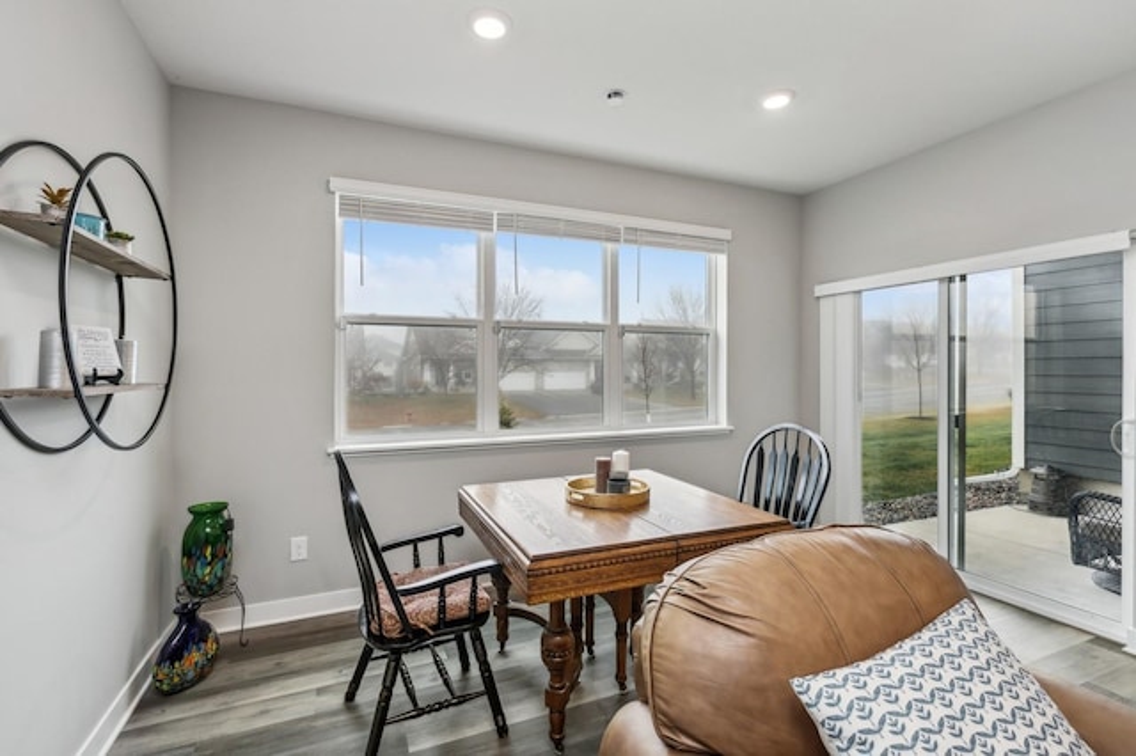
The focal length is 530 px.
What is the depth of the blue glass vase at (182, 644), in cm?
217.6
